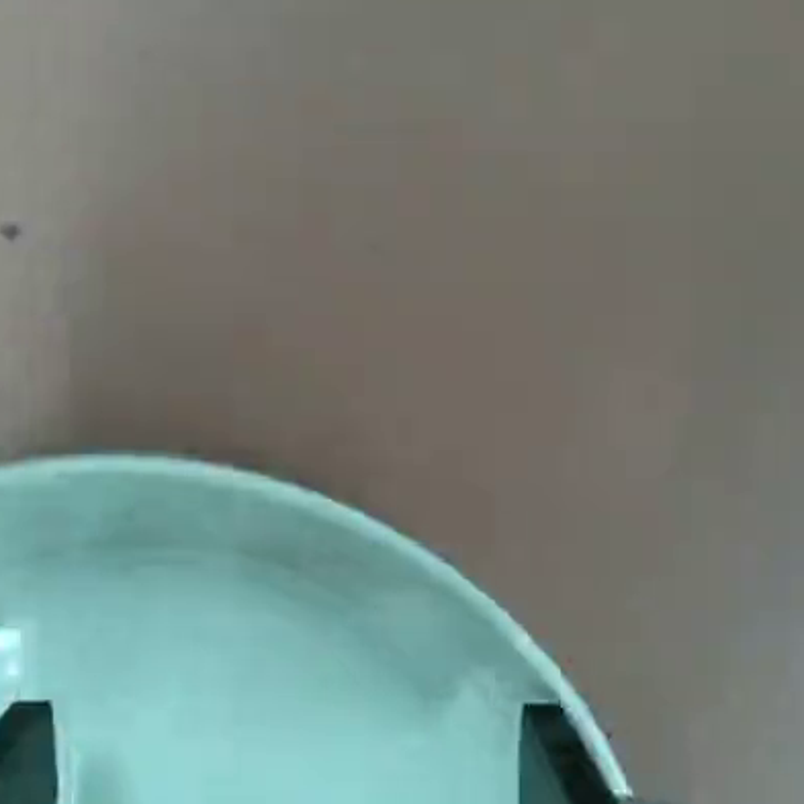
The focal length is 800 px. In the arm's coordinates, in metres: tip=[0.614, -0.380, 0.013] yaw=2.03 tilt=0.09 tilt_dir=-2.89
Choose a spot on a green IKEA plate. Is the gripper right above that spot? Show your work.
Green IKEA plate: at (287, 696)
Spot straight below the gripper: (295, 695)
Error right in the picture ≈ -0.002 m
Error up in the picture ≈ 0.001 m
Picture right, in the arm's axes = (cos(yaw), sin(yaw)) = (cos(2.03), sin(2.03)) = (-0.443, 0.896)
Picture up, in the arm's axes = (-sin(yaw), cos(yaw)) = (-0.896, -0.443)
Move = error right × picture right + error up × picture up = -0.002 × (-0.443, 0.896) + 0.001 × (-0.896, -0.443) = (0.000, -0.002) m
New position = tip + move = (0.614, -0.380) + (0.000, -0.002) = (0.614, -0.382) m
Distance to move = √(0.000² + (-0.002)²) = 0.002 m
Lined up (within 0.02 m)? 0.002 < 0.02, so yes
